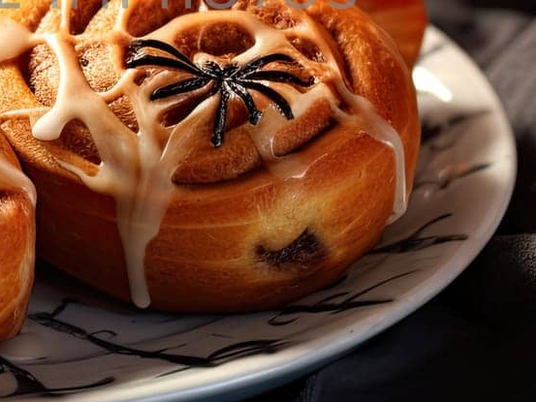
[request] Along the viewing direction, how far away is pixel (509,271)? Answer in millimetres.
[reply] 502 mm from the camera.
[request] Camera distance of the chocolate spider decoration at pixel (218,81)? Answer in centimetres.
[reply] I'd say 48.6 cm.
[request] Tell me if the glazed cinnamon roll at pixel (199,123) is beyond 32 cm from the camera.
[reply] yes
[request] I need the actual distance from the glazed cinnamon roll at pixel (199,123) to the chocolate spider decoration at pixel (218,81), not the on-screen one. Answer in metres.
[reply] Estimated: 0.011 m.
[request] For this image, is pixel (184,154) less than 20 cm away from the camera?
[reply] no
